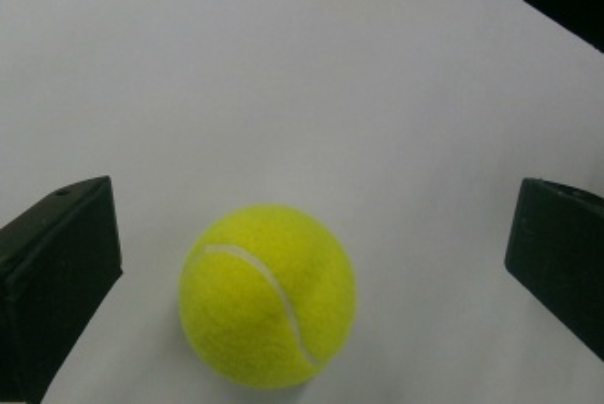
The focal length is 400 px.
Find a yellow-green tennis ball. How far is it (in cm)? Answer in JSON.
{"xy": [265, 282], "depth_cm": 12.3}
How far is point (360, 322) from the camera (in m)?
0.191
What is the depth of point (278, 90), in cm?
23.5
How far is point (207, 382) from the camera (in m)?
0.165
